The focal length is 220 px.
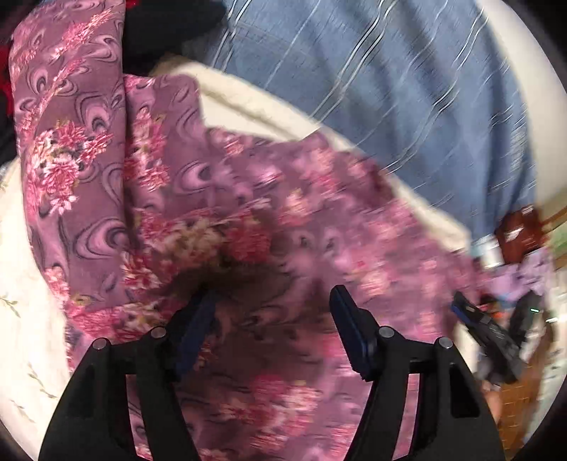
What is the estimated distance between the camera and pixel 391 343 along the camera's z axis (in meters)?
0.067

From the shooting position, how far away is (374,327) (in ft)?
0.258

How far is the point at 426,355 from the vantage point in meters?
0.061

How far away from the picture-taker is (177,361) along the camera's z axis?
61 millimetres

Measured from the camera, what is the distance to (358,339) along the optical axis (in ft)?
0.244

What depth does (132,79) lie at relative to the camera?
0.397 feet

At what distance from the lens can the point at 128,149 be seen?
11.6 centimetres

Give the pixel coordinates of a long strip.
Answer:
(71, 149)

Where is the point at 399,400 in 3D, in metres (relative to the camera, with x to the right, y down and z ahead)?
(0.036, 0.049, 0.041)

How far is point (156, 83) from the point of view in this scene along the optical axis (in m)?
0.132

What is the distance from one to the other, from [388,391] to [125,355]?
93 mm

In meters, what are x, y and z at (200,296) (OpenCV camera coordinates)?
(-0.036, 0.030, 0.096)
